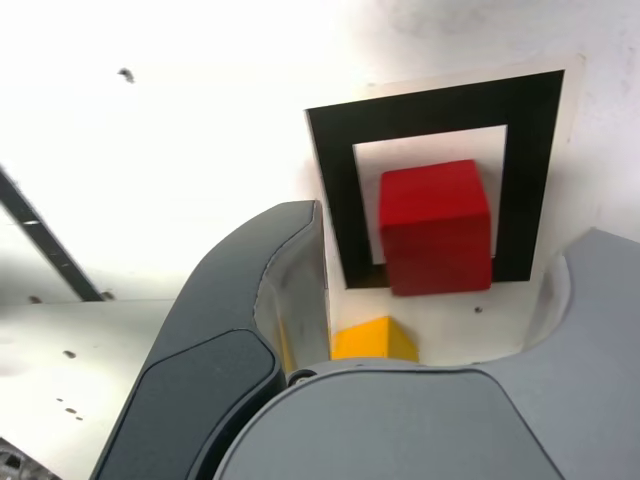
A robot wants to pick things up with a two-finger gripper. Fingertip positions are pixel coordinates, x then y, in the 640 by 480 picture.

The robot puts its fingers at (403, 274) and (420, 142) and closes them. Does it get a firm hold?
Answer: Yes

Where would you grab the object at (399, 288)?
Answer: [[361, 223], [506, 206]]

